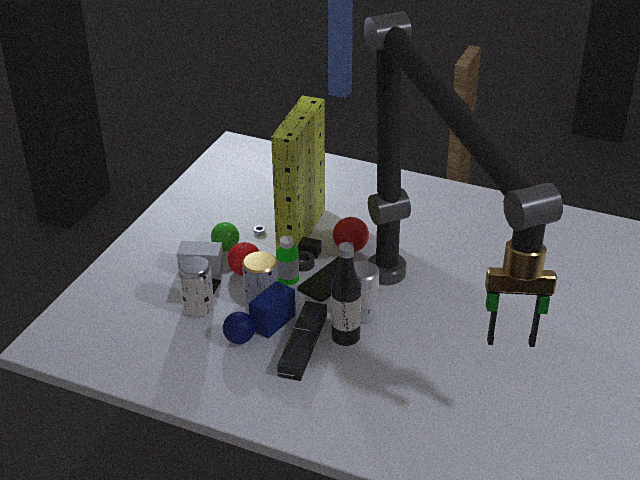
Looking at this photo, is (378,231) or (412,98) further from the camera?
(412,98)

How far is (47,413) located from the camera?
3068 millimetres

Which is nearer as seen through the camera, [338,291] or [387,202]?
[338,291]

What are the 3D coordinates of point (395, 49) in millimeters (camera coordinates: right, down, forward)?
(141, -357, 1870)

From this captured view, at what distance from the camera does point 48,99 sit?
3.537 meters

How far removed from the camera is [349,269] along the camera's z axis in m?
1.950

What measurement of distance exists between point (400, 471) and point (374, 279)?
423mm

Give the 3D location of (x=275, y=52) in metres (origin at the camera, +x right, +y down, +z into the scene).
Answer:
(-0.227, -0.957, 5.097)

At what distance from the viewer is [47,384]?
3170 mm

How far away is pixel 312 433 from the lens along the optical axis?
1.854 metres

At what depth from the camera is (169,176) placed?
13.633 feet

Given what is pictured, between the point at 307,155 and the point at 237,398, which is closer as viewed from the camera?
the point at 237,398

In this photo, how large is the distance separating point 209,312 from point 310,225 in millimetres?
363

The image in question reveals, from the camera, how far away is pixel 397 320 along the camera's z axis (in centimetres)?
211.0

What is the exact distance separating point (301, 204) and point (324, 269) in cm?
15.5

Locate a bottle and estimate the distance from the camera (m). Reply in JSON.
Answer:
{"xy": [287, 261], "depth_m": 2.170}

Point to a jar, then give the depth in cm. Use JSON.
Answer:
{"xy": [196, 286], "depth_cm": 206.8}

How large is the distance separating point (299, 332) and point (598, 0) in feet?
8.480

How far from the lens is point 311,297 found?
2170 mm
